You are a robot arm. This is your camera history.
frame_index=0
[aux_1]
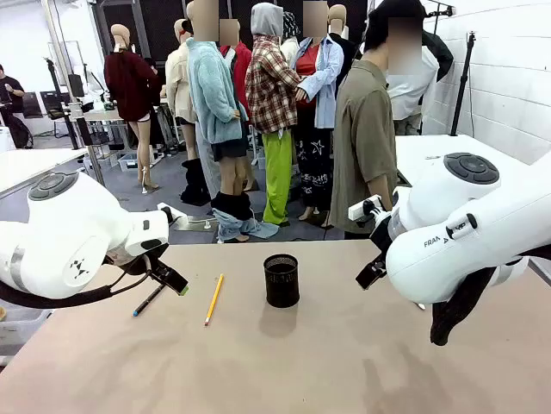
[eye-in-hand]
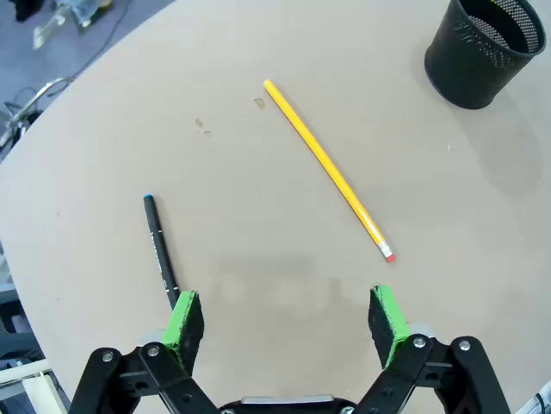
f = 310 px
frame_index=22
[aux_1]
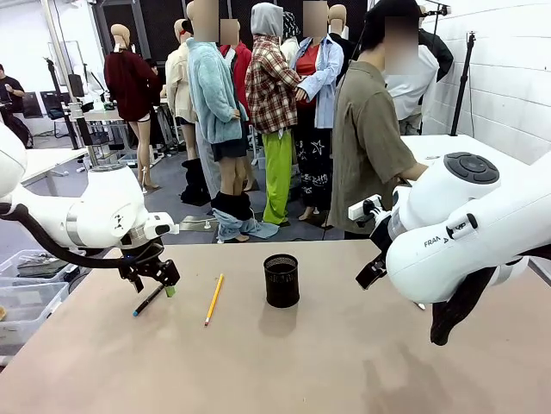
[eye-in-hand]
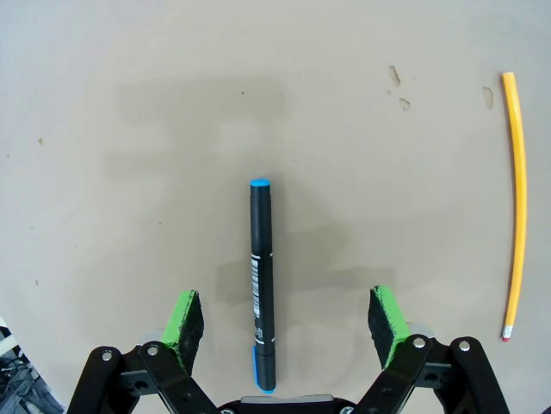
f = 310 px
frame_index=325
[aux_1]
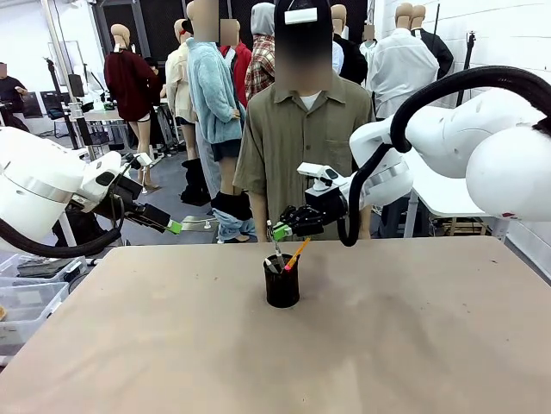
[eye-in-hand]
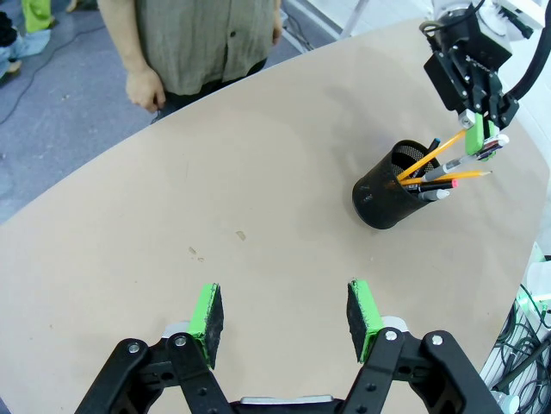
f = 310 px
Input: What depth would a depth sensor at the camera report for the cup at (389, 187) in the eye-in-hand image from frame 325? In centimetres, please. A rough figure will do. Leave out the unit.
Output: 34
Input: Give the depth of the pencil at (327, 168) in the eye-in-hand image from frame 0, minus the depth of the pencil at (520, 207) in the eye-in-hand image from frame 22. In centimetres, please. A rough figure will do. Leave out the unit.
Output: 10
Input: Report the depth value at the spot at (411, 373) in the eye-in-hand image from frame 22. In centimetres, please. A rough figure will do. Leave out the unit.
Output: 8
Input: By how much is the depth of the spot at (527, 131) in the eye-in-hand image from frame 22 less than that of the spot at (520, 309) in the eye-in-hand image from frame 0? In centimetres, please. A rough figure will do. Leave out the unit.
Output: 7
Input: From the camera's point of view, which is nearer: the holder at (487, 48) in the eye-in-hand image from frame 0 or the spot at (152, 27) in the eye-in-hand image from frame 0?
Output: holder at (487, 48) in the eye-in-hand image from frame 0
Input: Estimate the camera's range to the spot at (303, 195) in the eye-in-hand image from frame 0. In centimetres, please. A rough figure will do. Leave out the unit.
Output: 25
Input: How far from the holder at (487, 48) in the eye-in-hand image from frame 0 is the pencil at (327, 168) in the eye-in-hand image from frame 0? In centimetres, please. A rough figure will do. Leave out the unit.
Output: 16
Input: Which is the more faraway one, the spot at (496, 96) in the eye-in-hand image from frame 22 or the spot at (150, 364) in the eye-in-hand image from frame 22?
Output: spot at (496, 96) in the eye-in-hand image from frame 22
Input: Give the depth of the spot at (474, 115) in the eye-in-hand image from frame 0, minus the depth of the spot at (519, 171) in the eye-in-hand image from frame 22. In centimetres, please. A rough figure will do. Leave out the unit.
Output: 10
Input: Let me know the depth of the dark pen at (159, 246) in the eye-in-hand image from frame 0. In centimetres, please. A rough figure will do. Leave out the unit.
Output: 26
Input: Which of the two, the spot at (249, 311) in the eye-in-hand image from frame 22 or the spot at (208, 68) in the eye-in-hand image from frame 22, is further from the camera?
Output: spot at (249, 311) in the eye-in-hand image from frame 22
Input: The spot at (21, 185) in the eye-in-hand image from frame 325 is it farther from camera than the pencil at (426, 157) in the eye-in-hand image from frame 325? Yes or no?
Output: yes
